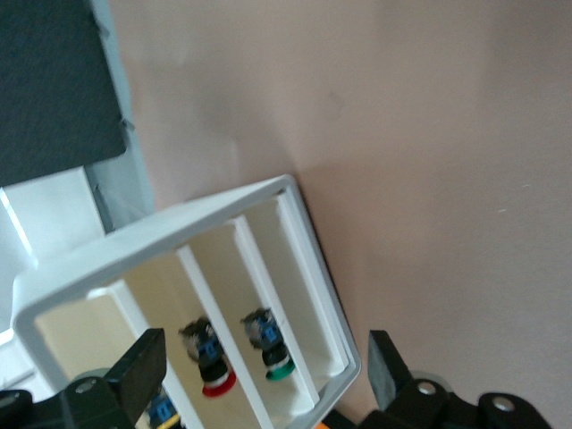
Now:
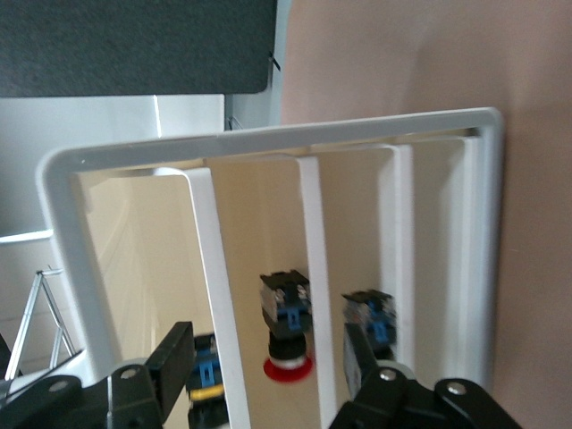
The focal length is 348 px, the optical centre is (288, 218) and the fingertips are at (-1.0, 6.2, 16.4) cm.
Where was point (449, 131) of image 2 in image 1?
[265, 198]
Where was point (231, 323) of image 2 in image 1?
[171, 372]
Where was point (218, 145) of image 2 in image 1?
[123, 265]
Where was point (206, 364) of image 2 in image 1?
[161, 405]
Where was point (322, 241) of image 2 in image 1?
[209, 294]
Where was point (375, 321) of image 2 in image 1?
[265, 328]
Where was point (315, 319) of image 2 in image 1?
[223, 344]
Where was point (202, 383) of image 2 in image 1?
[162, 419]
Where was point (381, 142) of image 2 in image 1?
[225, 220]
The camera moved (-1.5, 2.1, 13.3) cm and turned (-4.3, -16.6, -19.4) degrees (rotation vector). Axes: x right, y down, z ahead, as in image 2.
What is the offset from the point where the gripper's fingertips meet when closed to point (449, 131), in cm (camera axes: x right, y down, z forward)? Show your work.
In image 1: (265, 198)
Lens distortion: small
With the camera's turn undone = (265, 198) rotated by (4.3, 16.6, 19.4) degrees = (378, 182)
Parallax in x = 378 - 449 = -71 px
Pixels from centre = 378 - 288 = 90 px
Depth = (focal length * move right - pixels from centre * move ahead) / parallax = (348 * (-1.5) - 90 * 13.3) / (-71) = (-522 - 1197) / (-71) = -1719 / (-71) = 24.2 cm
Right of the camera = (x - centre x) * depth / focal length = (449 - 288) * 24.2 / 348 = 11.2 cm
Down from the camera = (y - centre y) * depth / focal length = (131 - 218) * 24.2 / 348 = -6.0 cm
From the fingertips = (right, down, depth) - fingertips = (11.2, -6.0, 24.2) - (-1.0, 6.2, 16.4) = (12.2, -12.2, 7.8) cm
Would the fingertips close on that exact spot? no
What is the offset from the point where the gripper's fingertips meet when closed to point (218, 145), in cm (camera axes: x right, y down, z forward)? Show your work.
In image 1: (123, 265)
Lens distortion: small
With the camera's turn undone = (123, 265) rotated by (4.3, 16.6, 19.4) degrees = (232, 200)
Parallax in y = 200 - 145 = 55 px
Pixels from centre = 200 - 218 = -18 px
Depth = (focal length * move down - pixels from centre * move ahead) / parallax = (348 * 2.1 - (-18) * 13.3) / 55 = (730.8 - (-239.4)) / 55 = 970.2 / 55 = 17.6 cm
Right of the camera = (x - centre x) * depth / focal length = (218 - 288) * 17.6 / 348 = -3.5 cm
Down from the camera = (y - centre y) * depth / focal length = (145 - 218) * 17.6 / 348 = -3.7 cm
From the fingertips = (right, down, depth) - fingertips = (-3.5, -3.7, 17.6) - (-1.0, 6.2, 16.4) = (-2.5, -9.9, 1.2) cm
Would the fingertips close on that exact spot? no
